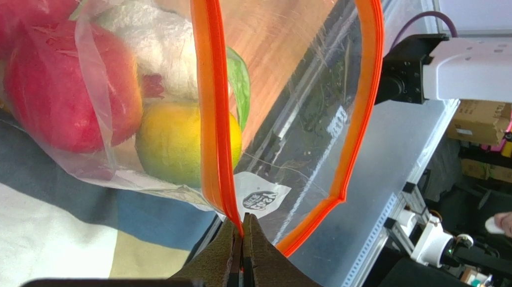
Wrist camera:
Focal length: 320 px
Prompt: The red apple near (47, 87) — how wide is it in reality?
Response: Close to 7.5 centimeters.

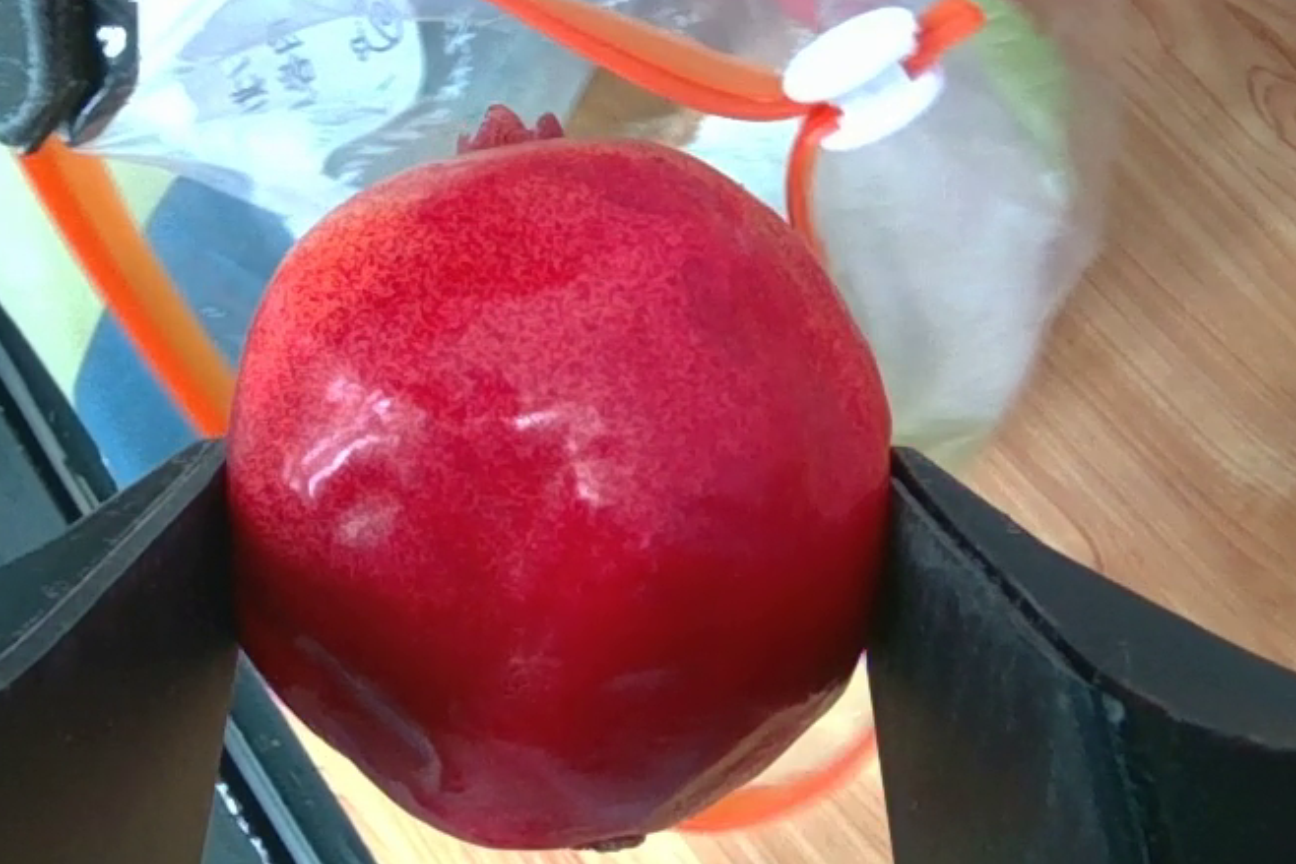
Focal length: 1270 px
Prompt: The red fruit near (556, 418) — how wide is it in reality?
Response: Close to 6.5 centimeters.

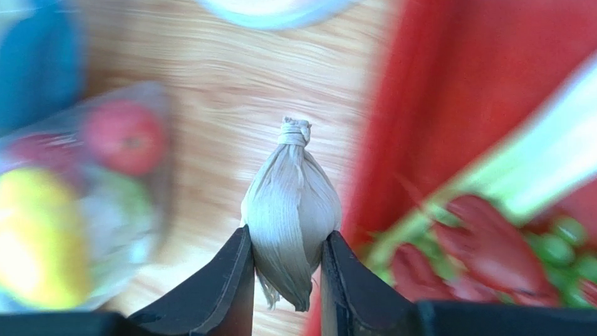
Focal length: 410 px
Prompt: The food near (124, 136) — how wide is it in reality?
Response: Close to 7.7 centimeters.

